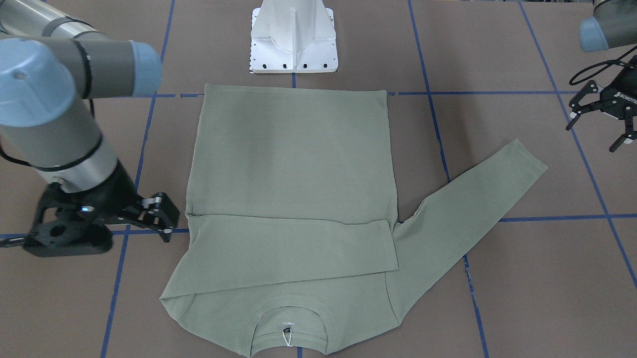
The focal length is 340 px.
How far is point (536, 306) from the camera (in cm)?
78.1
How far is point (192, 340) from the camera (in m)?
0.723
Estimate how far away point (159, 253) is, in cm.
79.1
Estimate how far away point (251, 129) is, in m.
0.941
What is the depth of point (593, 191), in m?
0.916
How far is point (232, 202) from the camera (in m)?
0.850
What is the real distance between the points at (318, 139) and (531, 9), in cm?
92.1
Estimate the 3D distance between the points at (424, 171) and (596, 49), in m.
0.446
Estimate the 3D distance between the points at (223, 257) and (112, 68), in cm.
47.4
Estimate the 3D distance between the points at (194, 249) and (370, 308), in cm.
41.4
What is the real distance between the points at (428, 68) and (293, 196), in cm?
59.5
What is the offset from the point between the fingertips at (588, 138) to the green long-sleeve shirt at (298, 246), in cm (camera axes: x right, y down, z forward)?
-62.3, 24.5, 7.5
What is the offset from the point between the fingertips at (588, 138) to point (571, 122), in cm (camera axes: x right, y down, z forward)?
-3.8, -3.5, -0.2
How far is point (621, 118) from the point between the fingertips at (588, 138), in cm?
6.8
